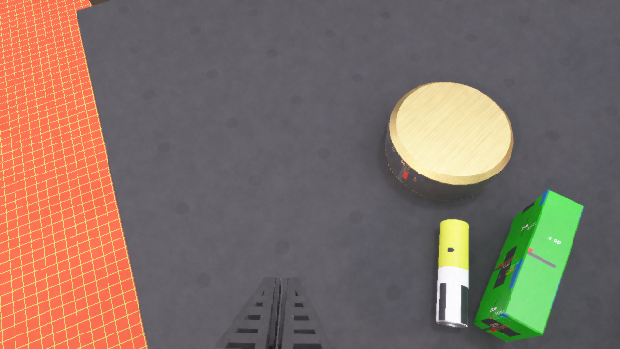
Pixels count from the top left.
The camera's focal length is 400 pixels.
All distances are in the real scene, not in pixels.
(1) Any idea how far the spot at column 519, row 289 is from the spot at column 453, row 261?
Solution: roughly 4 cm
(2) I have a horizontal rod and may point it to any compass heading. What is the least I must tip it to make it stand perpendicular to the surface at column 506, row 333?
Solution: roughly 0 degrees
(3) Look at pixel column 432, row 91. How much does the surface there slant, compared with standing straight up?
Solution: roughly 90 degrees
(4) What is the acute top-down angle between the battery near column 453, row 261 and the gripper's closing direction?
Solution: roughly 80 degrees
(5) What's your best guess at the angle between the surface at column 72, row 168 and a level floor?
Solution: roughly 0 degrees
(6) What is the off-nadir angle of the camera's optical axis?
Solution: roughly 27 degrees
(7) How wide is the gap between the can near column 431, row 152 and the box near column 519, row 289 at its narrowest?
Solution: roughly 3 cm
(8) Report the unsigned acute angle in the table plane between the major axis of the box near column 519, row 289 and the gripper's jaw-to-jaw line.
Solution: roughly 60 degrees
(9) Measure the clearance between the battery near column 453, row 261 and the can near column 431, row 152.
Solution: roughly 2 cm
